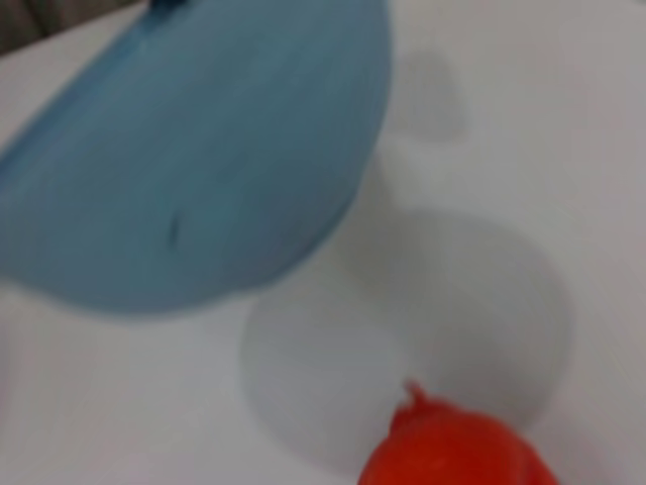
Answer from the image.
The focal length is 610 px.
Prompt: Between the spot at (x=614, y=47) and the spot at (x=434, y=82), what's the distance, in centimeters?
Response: Roughly 11.6 centimeters

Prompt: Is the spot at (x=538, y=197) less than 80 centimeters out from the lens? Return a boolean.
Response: True

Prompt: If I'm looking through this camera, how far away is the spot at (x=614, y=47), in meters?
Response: Roughly 0.397 meters

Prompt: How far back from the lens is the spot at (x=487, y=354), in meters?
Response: Roughly 0.267 meters

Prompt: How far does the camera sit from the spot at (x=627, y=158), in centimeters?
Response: Roughly 33.1 centimeters

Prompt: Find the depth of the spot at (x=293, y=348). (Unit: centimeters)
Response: Roughly 28.7 centimeters

